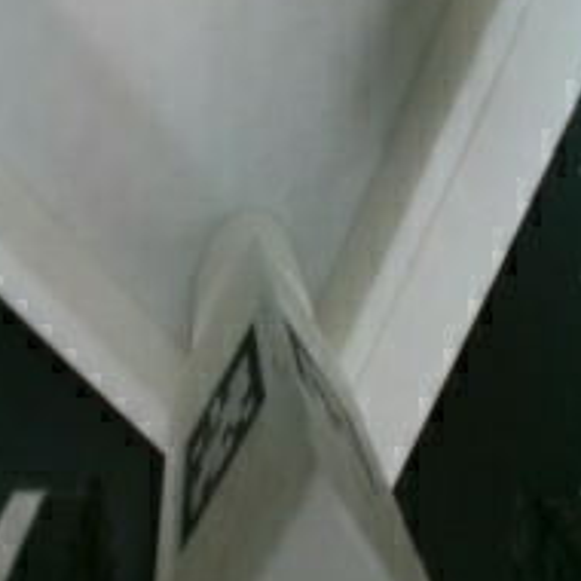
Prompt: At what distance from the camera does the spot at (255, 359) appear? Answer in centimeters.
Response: ~8.9 cm

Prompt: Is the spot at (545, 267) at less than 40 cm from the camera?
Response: Yes

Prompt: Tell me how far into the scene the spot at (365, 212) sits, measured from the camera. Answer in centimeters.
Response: ~15.1 cm

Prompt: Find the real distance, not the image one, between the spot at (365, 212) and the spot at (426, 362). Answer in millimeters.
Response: ~32 mm

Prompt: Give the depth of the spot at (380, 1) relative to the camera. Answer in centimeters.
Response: ~14.4 cm

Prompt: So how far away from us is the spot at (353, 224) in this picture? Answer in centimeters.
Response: ~15.5 cm

